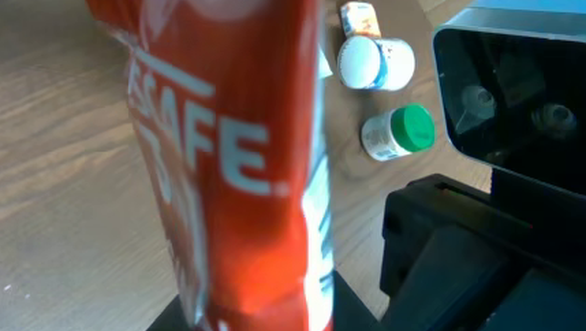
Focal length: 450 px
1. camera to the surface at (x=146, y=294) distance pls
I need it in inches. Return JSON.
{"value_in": 17.3}
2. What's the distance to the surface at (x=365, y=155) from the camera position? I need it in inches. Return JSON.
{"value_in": 26.3}
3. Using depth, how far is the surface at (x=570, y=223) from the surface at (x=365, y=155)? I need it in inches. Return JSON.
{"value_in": 21.3}
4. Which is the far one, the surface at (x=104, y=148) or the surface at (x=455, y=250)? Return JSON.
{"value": "surface at (x=104, y=148)"}
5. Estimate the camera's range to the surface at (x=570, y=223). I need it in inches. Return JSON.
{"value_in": 5.1}
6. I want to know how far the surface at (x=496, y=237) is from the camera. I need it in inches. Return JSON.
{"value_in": 5.0}
